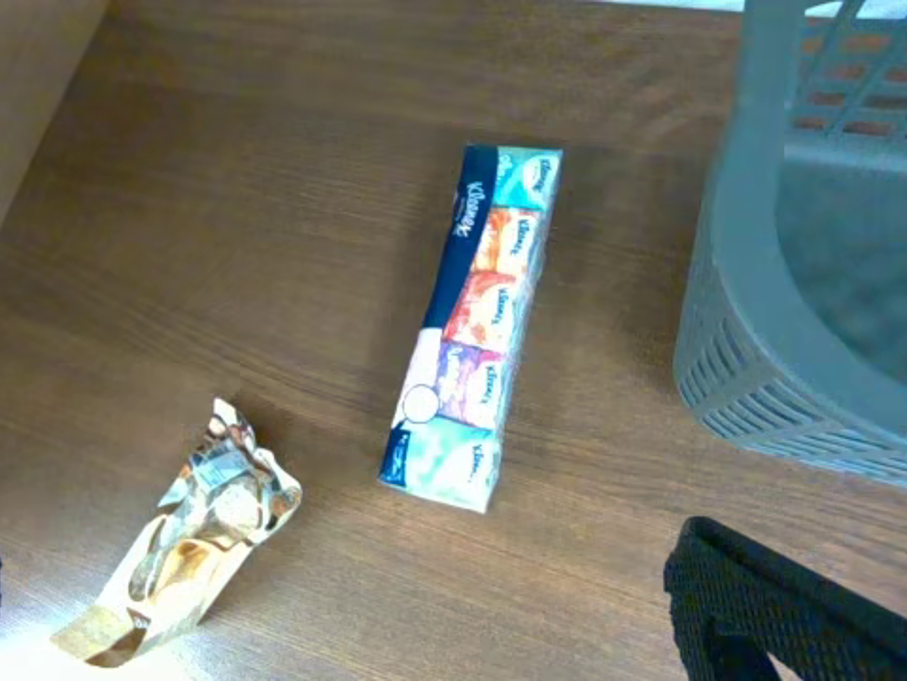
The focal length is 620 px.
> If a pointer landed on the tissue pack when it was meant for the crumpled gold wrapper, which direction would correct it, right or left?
left
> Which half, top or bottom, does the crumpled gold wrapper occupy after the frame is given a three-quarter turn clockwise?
bottom
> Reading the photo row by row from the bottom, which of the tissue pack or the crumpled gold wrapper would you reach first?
the crumpled gold wrapper
